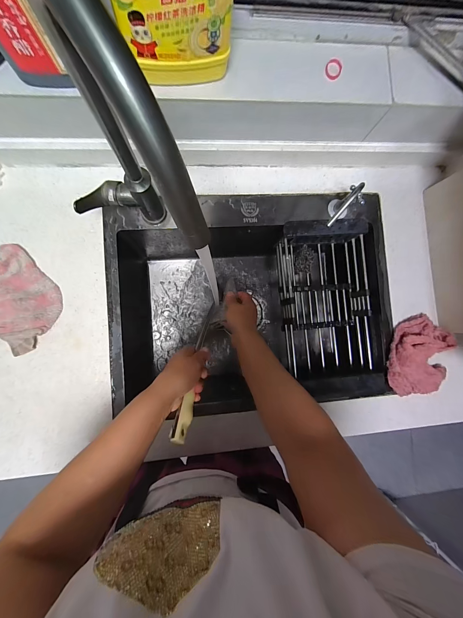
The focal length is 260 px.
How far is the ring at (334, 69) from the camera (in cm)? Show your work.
Edge pixels: (333, 58), (333, 81)
Real size: about 3.8 cm
Size in the image = 81 - 58 = 23 px
Distance from the camera = focal length * real size / size in the image = 260 * 3.8 / 23 = 43.0 cm
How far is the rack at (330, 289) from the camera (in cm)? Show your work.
Edge pixels: (320, 220), (325, 374)
Real size: about 35.5 cm
Size in the image = sqrt((325 - 320)^2 + (374 - 220)^2) = 154 px
Distance from the camera = focal length * real size / size in the image = 260 * 35.5 / 154 = 59.9 cm
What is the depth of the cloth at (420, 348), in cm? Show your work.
Edge pixels: (422, 313), (422, 394)
Real size: about 16.9 cm
Size in the image = 394 - 313 = 81 px
Distance from the camera = focal length * real size / size in the image = 260 * 16.9 / 81 = 54.2 cm
